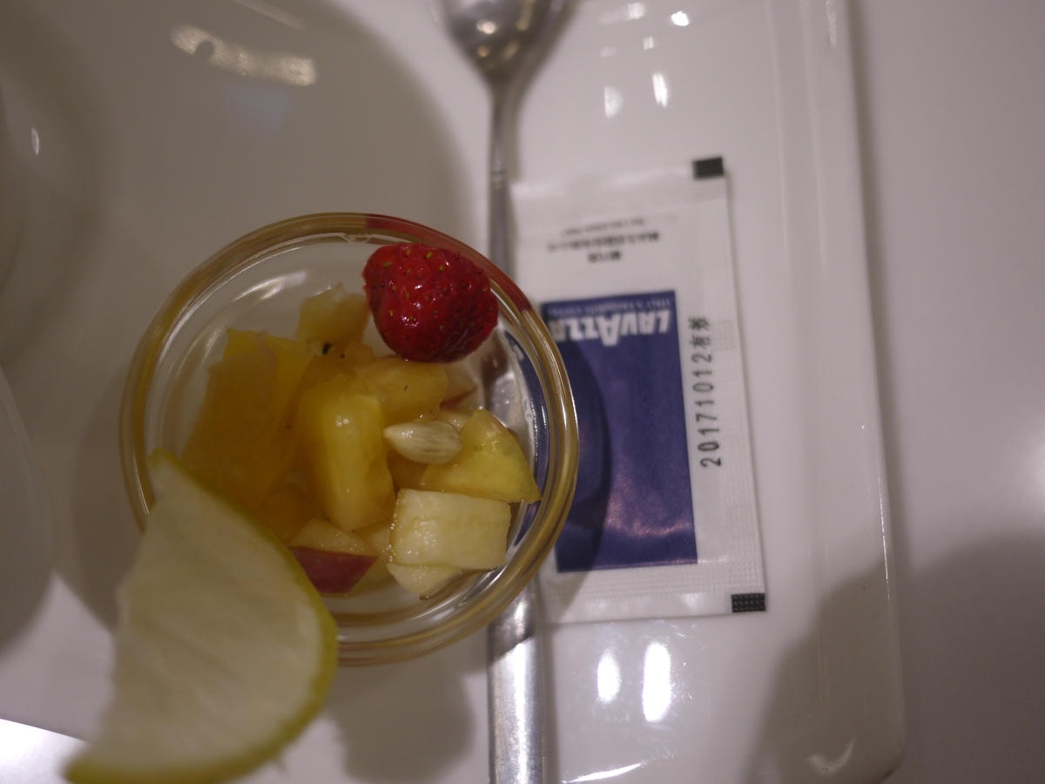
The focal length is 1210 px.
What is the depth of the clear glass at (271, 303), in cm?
22.6
